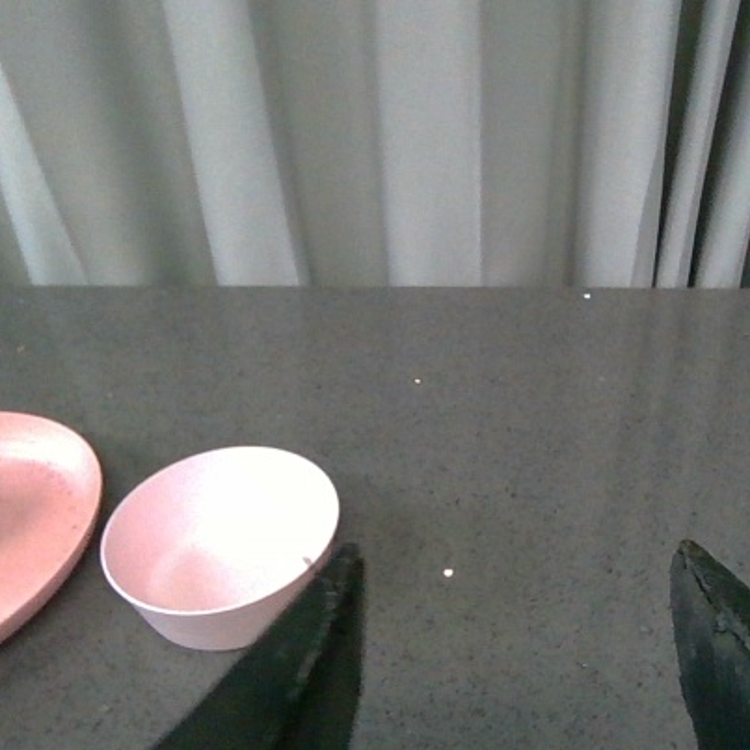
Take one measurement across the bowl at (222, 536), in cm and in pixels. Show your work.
Real size ≈ 12.1 cm
Edges: (144, 619), (295, 455)
Size in the image = √((295 − 144)² + (619 − 455)²) = 223 px
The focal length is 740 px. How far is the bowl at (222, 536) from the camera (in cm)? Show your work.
Distance from the camera = focal length × real size ÷ size in the image = 740 × 12.1 ÷ 223 = 40.2 cm
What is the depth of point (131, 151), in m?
0.689
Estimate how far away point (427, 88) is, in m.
0.610
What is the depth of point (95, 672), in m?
0.358
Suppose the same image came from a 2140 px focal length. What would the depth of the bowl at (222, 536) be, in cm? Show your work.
Distance from the camera = focal length × real size ÷ size in the image = 2140 × 12.1 ÷ 223 = 116.1 cm
